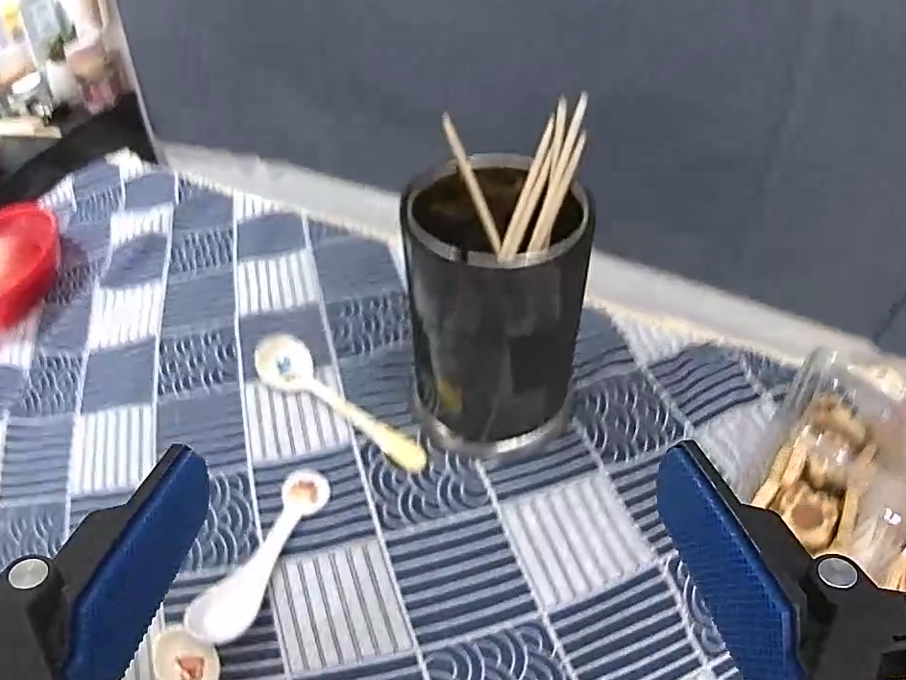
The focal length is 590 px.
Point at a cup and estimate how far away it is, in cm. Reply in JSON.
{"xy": [495, 332], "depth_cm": 31.3}
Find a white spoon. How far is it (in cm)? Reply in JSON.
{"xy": [255, 572], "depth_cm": 31.5}
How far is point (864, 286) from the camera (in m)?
0.377
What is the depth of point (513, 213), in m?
0.365
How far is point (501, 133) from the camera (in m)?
0.490
